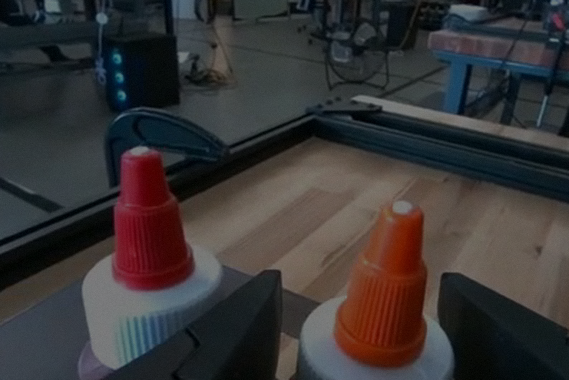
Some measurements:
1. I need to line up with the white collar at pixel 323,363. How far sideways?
Left: 1.1 cm.
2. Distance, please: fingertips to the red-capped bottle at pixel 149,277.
4.9 cm.
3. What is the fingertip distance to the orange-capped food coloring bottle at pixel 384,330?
3.1 cm.
